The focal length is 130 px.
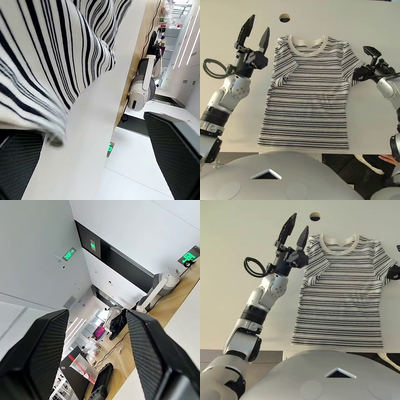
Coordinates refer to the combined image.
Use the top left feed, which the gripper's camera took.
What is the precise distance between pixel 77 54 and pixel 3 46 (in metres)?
0.05

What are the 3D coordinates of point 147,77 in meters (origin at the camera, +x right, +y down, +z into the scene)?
(0.198, -0.092, 0.535)

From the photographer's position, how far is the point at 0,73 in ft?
0.21

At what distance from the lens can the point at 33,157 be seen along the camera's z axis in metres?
0.07

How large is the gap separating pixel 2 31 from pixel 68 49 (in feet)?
0.14

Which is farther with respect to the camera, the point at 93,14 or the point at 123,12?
the point at 123,12

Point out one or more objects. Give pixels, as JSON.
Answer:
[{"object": "sleeve", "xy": [29, 62]}]

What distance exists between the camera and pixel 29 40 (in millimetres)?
74

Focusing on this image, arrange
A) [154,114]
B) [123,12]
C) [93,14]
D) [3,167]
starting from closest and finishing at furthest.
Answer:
[3,167] < [154,114] < [93,14] < [123,12]

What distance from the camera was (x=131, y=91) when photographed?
54.2 cm

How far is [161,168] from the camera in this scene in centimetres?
7.6

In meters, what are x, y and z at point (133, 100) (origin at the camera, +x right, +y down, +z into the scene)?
(0.143, 0.005, 0.541)

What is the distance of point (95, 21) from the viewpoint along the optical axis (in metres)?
0.13

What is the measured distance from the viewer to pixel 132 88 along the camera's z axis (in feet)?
1.76

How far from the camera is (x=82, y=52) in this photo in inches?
4.40

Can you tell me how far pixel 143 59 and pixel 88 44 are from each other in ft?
1.96

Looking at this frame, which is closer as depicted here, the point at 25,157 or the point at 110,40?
the point at 25,157

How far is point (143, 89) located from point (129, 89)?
60 millimetres
